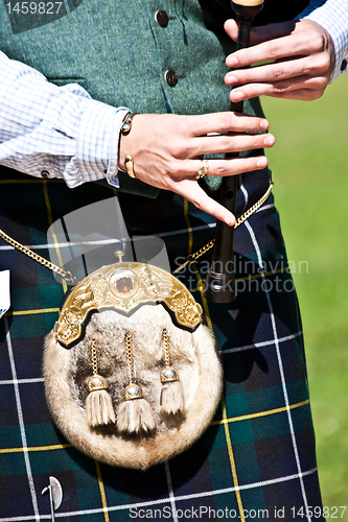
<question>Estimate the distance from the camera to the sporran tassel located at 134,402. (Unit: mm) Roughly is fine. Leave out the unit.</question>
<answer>980</answer>
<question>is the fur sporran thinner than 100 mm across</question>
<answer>No.</answer>
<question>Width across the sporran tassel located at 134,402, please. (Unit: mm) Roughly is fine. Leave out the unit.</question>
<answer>33</answer>
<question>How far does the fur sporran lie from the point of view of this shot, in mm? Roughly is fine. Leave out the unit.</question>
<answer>996</answer>
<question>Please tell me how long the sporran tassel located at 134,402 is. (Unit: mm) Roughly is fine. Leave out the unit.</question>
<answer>117</answer>
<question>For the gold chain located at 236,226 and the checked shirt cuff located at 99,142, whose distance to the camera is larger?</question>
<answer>gold chain</answer>
